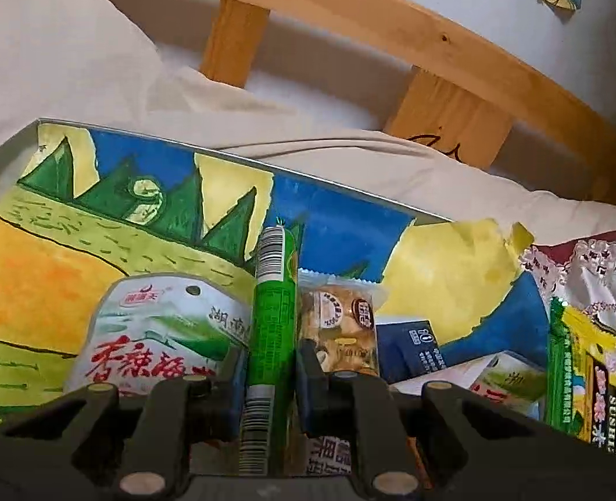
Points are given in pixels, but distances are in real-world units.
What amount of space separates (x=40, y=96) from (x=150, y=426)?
29.9 cm

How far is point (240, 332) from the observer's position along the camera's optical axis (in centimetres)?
20.2

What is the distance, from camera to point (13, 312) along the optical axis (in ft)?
0.582

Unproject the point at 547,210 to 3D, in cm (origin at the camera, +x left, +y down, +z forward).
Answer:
(-22.3, -3.7, 35.5)

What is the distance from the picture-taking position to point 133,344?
0.558 feet

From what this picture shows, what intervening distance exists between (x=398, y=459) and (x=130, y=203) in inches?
9.30

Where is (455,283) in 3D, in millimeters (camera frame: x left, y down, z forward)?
(-100, 22, 280)

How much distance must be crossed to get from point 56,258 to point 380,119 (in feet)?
1.052

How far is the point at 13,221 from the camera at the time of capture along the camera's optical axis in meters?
0.217

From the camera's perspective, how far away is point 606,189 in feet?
1.420

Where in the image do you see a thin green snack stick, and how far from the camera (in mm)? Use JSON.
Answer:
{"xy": [274, 316], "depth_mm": 158}

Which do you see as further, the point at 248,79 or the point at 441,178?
the point at 248,79

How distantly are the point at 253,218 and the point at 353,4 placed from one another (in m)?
0.218

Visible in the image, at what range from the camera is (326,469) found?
0.142 m

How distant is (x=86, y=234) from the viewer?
23.0cm

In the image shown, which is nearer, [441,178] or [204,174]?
[204,174]

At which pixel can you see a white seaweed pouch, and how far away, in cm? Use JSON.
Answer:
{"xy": [157, 333], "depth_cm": 17.9}

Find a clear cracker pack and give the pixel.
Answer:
(340, 322)

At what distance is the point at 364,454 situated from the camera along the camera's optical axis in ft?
0.226

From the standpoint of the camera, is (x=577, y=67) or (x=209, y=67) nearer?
(x=209, y=67)
